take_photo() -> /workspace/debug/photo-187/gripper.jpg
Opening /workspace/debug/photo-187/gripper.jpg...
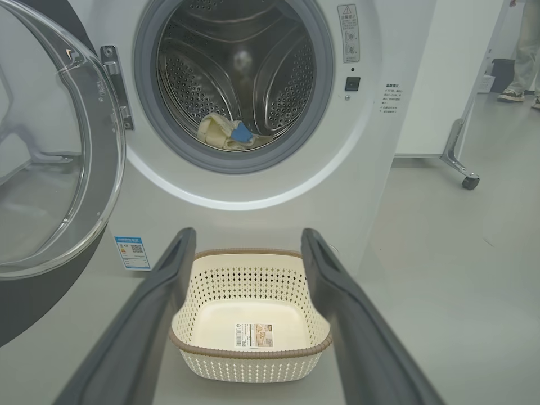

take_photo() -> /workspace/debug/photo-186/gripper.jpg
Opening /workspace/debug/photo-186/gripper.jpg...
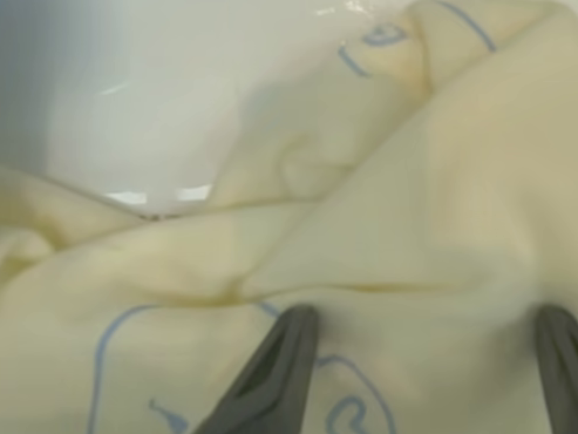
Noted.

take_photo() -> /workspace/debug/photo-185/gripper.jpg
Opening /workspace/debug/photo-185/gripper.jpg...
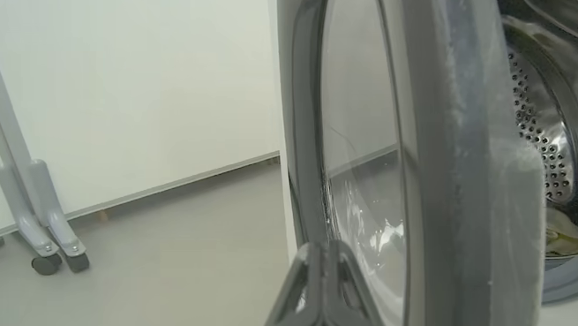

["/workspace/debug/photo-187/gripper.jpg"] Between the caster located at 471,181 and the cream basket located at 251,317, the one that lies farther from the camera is the caster.
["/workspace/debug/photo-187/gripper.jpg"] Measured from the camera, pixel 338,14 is 39.1 cm away.
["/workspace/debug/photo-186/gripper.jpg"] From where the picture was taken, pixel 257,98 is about 15.1 cm away.
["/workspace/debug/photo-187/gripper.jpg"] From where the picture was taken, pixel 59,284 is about 34.7 cm away.
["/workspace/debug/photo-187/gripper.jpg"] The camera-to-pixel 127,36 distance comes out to 39.3 cm.
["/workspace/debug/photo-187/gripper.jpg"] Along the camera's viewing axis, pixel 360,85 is 44.9 cm out.
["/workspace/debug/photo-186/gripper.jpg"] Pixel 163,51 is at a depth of 15.0 cm.
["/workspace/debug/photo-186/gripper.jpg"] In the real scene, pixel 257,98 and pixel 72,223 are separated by 5.3 cm, point to point.
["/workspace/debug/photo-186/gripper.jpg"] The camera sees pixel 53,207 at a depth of 15.0 cm.
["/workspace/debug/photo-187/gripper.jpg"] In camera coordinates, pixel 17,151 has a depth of 26.8 cm.
